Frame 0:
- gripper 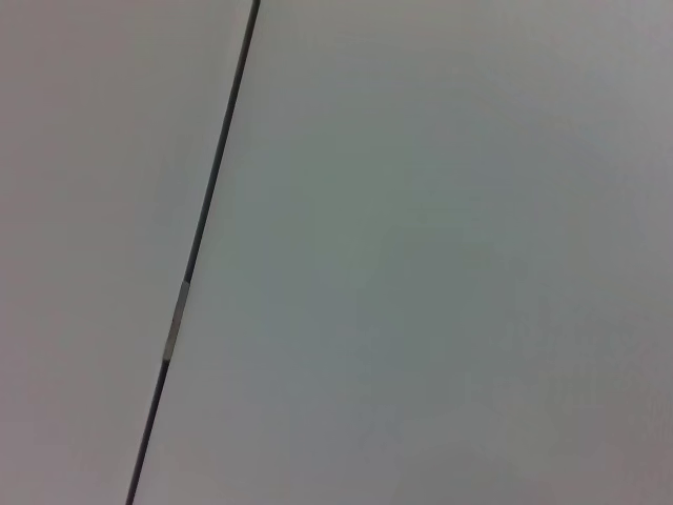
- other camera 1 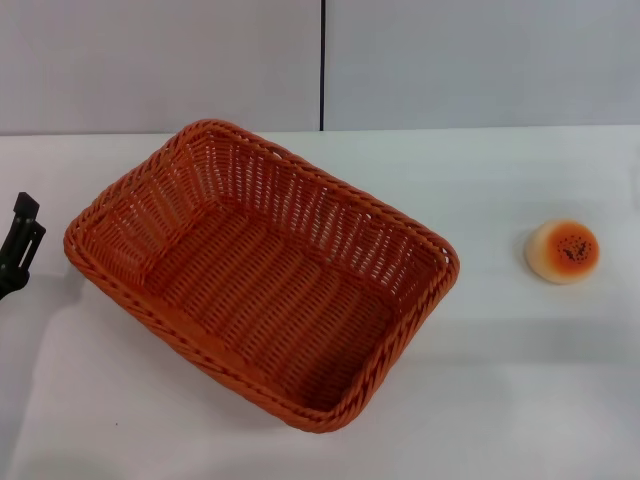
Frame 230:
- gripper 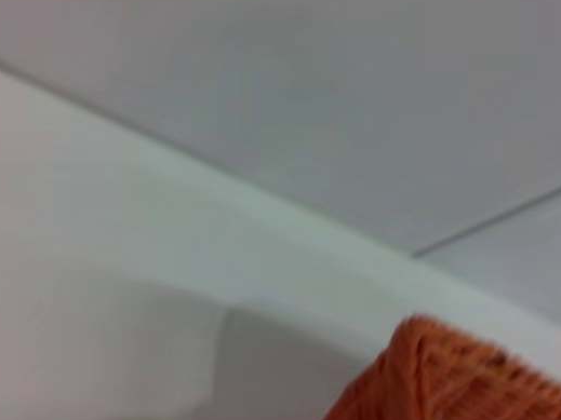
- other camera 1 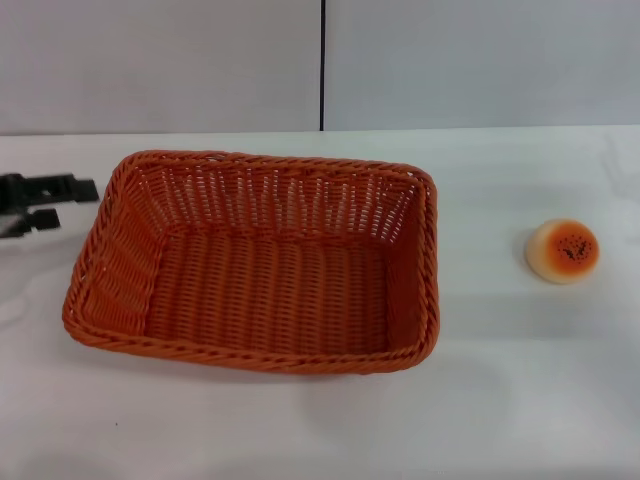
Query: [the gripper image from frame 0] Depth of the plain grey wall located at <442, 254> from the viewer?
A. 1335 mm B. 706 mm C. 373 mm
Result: C. 373 mm
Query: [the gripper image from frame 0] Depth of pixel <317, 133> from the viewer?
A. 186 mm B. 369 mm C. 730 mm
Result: B. 369 mm
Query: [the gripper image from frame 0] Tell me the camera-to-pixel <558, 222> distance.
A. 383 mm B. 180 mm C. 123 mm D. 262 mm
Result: A. 383 mm
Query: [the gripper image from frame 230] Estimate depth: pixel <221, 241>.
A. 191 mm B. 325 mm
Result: B. 325 mm
